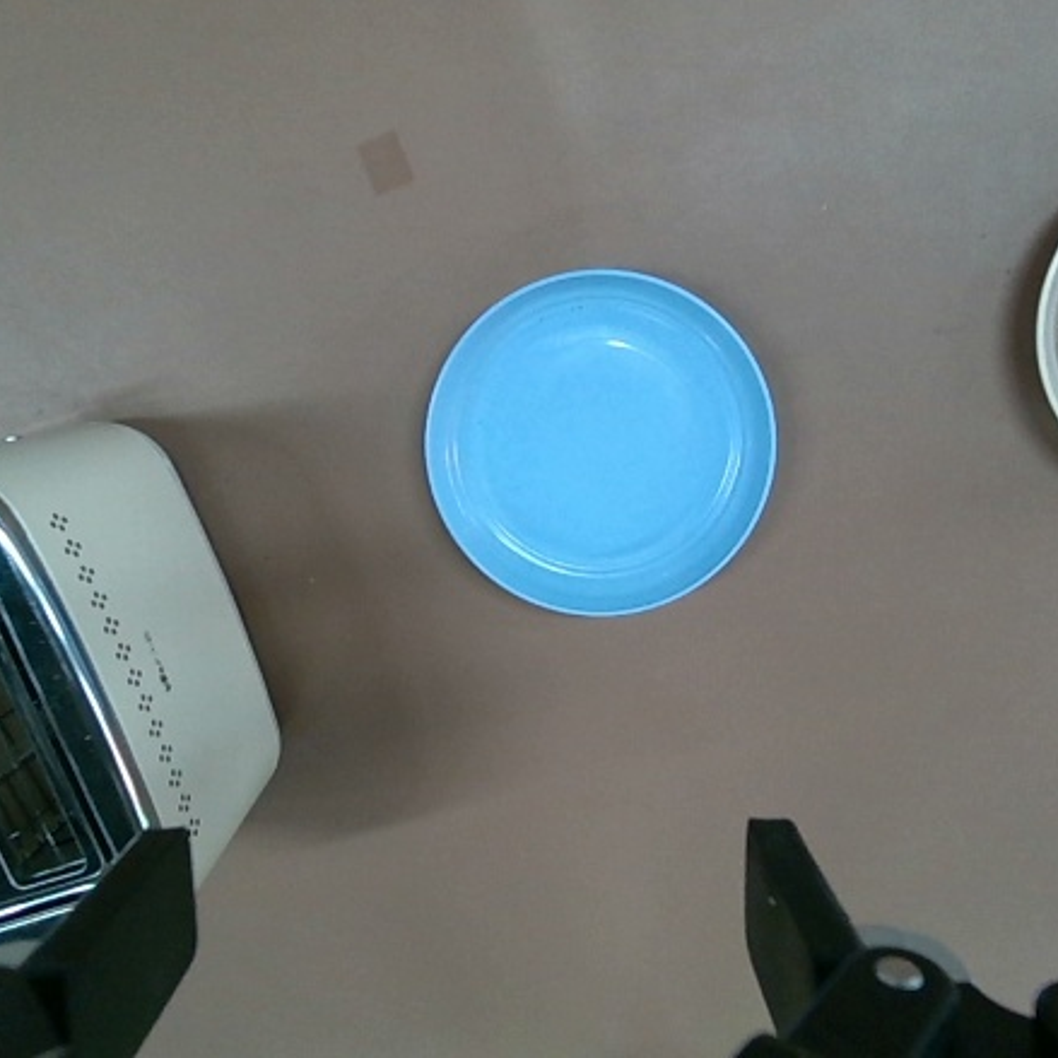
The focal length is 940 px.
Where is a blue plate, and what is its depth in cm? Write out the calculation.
Pixel: (601, 420)
Edges: (427, 442), (774, 442)
Apparent size = 774 - 427 = 347 px
Real size ≈ 19.8 cm
Distance = focal length × real size / apparent size = 940 × 19.8 / 347 = 53.6 cm
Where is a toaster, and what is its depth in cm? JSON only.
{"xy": [32, 586], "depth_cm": 39.1}
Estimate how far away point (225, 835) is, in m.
0.49
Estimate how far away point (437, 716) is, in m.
0.59
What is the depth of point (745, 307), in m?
0.54
